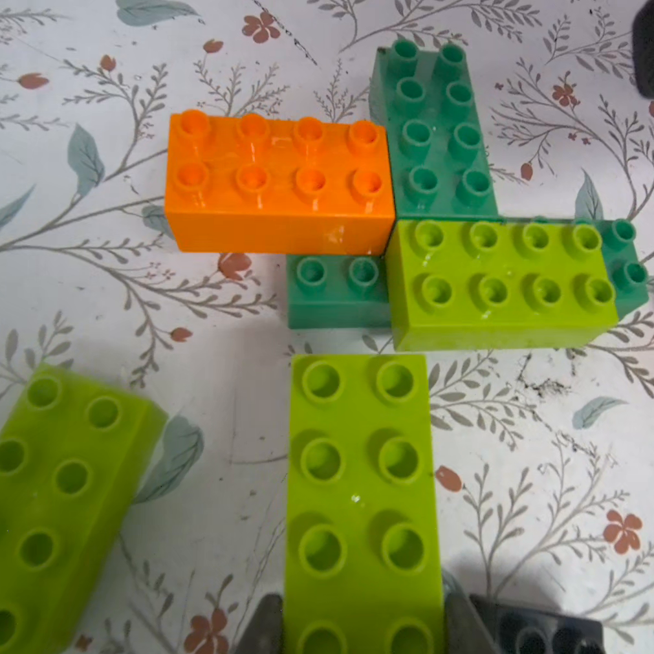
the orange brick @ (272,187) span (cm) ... 6.4
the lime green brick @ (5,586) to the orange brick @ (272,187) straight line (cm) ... 11.6
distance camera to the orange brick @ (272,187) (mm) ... 128
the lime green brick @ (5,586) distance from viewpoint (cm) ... 10.1
